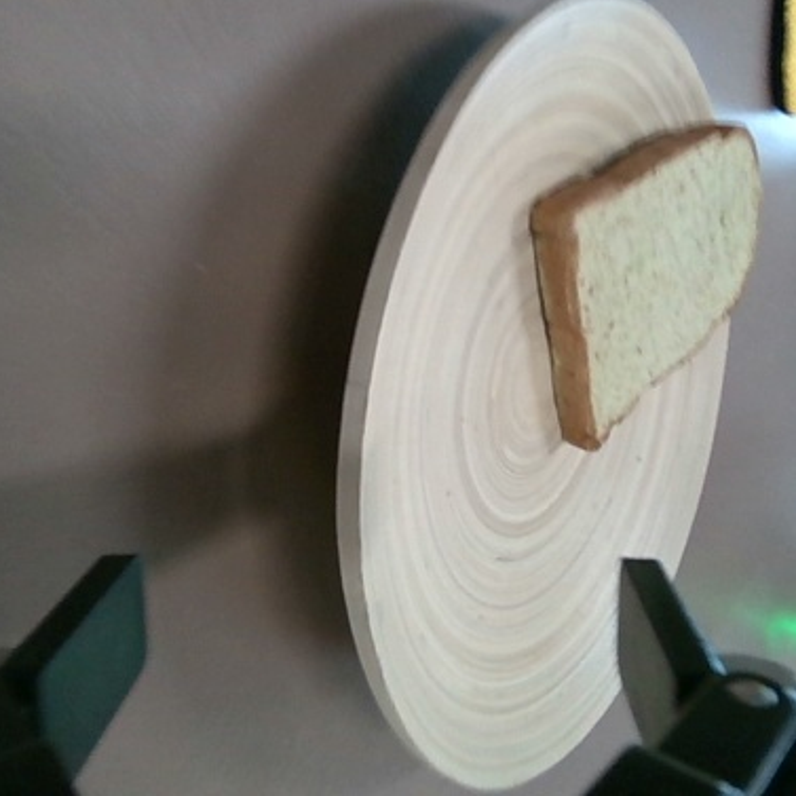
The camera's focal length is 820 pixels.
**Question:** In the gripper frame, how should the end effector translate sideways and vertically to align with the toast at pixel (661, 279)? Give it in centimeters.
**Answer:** You'd move 11.2 centimeters to the right and 5.3 centimeters up.

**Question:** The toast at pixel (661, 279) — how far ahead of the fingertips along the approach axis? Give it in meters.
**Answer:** It's 0.208 meters.

